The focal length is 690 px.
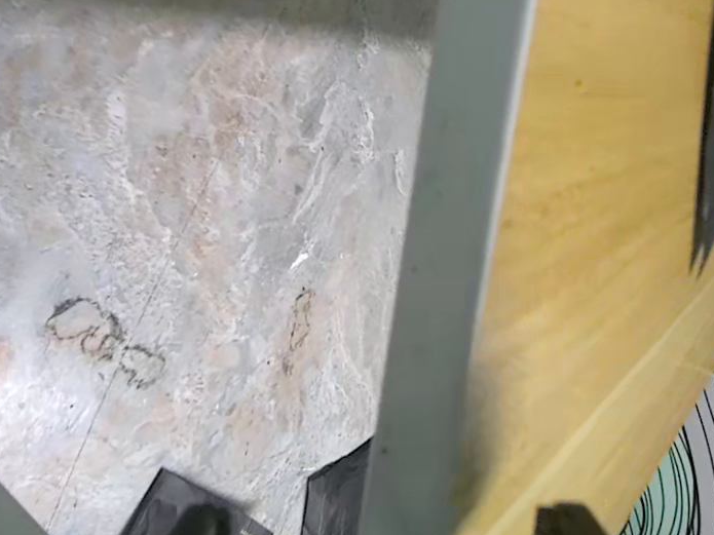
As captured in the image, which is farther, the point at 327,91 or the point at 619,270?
the point at 327,91

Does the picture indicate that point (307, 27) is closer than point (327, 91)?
Yes

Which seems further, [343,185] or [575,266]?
[343,185]

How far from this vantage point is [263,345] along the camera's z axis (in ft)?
1.045

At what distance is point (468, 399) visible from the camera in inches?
3.58

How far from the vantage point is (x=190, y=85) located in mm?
241

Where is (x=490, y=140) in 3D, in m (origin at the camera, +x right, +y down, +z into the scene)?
(0.016, -0.014, 0.080)

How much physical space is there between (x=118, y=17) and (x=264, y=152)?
0.276ft

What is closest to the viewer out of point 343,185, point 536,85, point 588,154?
point 536,85

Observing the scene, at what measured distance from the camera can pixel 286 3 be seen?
26.4 centimetres

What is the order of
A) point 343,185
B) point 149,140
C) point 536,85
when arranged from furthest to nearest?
point 343,185 → point 149,140 → point 536,85

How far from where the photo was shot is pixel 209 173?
0.855 ft

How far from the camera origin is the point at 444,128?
8.2 cm

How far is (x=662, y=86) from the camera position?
5.06 inches

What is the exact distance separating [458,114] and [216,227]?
0.204 metres

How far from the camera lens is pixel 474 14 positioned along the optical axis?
7.7 centimetres

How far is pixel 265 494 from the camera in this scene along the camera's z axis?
356 mm

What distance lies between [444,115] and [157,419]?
22.8 cm

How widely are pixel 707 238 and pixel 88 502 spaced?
228 millimetres

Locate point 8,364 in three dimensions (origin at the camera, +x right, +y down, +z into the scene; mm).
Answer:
(-105, 25, 222)

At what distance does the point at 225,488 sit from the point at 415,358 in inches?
10.18

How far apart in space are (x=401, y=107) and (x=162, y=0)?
0.156 m

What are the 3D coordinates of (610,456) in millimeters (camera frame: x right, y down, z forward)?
(62, 41, 173)
